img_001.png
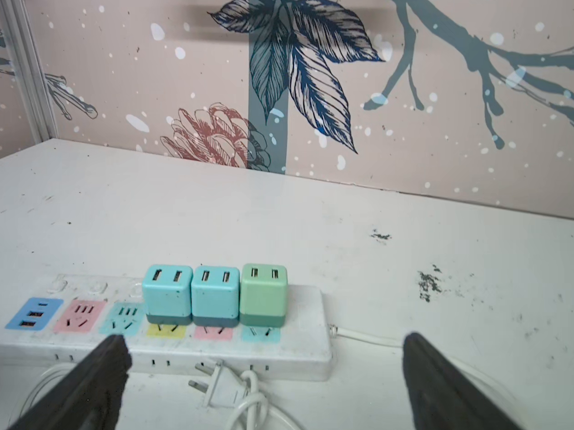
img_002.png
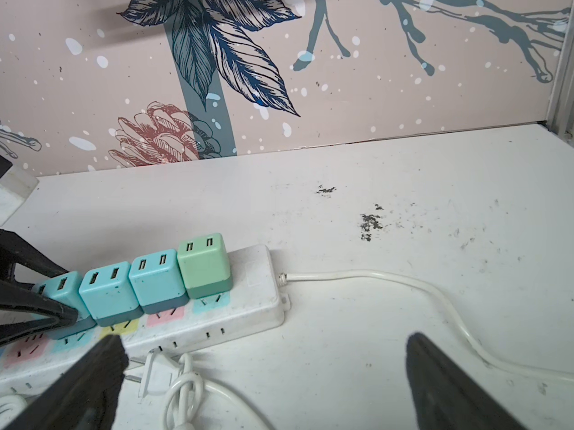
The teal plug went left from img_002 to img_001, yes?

no

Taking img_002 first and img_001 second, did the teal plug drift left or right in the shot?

right

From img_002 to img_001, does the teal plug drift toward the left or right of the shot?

right

